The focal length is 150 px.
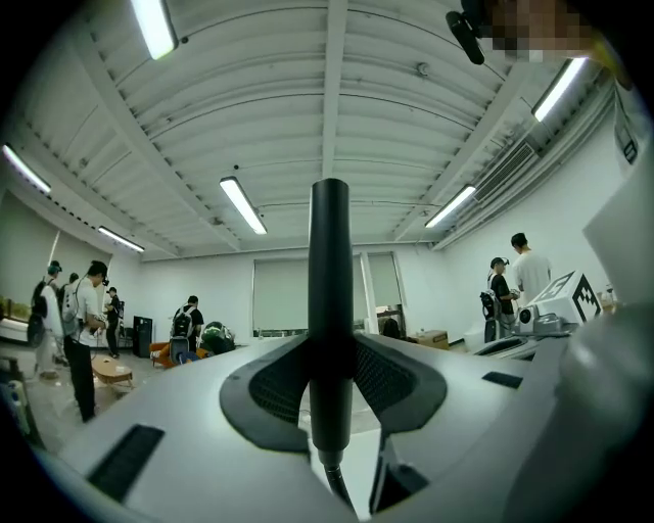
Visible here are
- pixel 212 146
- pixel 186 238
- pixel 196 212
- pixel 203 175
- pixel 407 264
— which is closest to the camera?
pixel 212 146

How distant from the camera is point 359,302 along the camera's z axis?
10.943ft

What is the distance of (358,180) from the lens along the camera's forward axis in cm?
187.2

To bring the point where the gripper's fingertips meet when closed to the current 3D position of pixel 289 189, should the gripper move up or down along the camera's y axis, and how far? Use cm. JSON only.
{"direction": "up", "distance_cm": 101.5}

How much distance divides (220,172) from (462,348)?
533.7 centimetres

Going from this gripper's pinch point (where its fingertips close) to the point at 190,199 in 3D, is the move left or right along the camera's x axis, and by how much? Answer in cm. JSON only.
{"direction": "left", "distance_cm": 181.2}

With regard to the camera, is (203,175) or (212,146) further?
(203,175)

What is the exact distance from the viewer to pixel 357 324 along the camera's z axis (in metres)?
3.19

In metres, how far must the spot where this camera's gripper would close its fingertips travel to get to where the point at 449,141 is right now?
2.27

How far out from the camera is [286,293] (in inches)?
126.51

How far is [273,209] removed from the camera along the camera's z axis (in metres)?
2.27

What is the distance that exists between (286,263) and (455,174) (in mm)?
3424

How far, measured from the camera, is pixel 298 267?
3423 mm

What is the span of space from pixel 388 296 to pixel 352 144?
10.262ft

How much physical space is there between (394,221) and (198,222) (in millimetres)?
3709

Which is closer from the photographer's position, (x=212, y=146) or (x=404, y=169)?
(x=212, y=146)

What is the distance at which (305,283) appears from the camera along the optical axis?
10.893 feet

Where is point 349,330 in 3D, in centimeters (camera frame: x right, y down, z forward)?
(1.4, 4.6, 9.8)

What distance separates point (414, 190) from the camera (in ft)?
6.81

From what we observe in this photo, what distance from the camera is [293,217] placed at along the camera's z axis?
2.53 m

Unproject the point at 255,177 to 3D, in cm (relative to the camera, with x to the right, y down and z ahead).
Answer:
(-87.7, -102.0, 162.3)

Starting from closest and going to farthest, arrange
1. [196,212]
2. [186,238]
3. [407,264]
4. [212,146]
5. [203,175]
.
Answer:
[212,146], [203,175], [196,212], [186,238], [407,264]

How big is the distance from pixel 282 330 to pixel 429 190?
3712mm

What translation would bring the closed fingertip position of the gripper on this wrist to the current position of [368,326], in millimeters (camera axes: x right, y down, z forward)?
(861, 1372, 3079)

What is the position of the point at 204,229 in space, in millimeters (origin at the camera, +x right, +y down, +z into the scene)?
(-2339, -613, 2425)

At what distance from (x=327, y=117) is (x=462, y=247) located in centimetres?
399.0

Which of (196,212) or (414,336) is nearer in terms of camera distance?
(196,212)
